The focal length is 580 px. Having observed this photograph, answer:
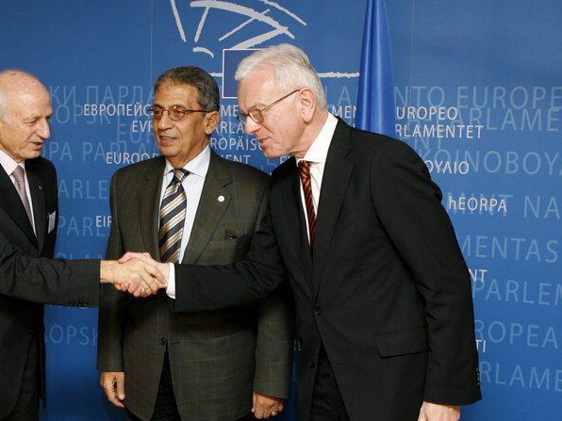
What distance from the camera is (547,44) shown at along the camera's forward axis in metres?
2.56

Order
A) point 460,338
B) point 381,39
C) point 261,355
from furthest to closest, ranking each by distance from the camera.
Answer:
1. point 381,39
2. point 261,355
3. point 460,338

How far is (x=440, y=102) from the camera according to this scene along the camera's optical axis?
2.70 meters

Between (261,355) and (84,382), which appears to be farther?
(84,382)

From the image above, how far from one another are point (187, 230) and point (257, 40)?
1.20 m

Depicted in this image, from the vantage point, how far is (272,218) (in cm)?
200

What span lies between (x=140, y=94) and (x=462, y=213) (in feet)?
5.64

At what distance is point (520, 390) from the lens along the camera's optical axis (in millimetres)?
2685

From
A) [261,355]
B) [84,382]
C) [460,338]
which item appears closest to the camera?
[460,338]

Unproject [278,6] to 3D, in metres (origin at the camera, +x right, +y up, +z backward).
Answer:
(-0.01, 1.00, -2.87)

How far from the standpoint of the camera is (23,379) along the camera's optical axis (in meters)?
2.21

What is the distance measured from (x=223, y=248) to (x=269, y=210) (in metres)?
0.22

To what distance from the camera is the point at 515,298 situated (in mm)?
2664

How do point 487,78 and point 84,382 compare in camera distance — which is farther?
point 84,382

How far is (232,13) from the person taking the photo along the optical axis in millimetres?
2925

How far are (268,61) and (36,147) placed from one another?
97cm

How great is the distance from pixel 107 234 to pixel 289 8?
152cm

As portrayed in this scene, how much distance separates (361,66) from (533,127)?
0.81 metres

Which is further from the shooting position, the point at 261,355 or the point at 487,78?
the point at 487,78

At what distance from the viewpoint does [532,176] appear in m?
2.60

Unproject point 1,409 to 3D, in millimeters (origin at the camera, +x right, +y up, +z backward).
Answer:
(-1020, -726, -2119)

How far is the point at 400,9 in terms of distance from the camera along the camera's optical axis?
273cm

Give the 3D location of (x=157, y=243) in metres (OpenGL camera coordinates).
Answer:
(-0.45, -0.12, -2.13)
